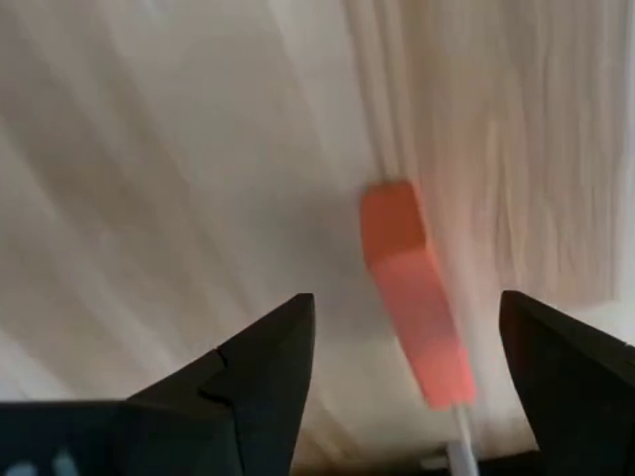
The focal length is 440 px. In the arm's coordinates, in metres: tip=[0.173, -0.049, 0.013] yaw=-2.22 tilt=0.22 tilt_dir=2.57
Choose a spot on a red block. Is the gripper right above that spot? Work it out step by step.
Red block: at (413, 311)
Going straight down, the gripper lands at: (414, 309)
Error right in the image ≈ -0.001 m
Error up in the image ≈ 0.001 m
Image right, in the arm's axes = (cos(yaw), sin(yaw)) = (cos(-2.22), sin(-2.22)) = (-0.605, -0.797)
Image up, in the arm's axes = (-sin(yaw), cos(yaw)) = (0.797, -0.605)
Move = error right · image right + error up · image up = -0.001 · (-0.605, -0.797) + 0.001 · (0.797, -0.605) = (0.001, 0.000) m
New position = tip + move = (0.173, -0.049) + (0.001, 0.000) = (0.174, -0.049) m
Length of the move = √(0.001² + 0.000²) = 0.001 m
Lined up (within 0.02 m)? 0.001 < 0.02, so yes
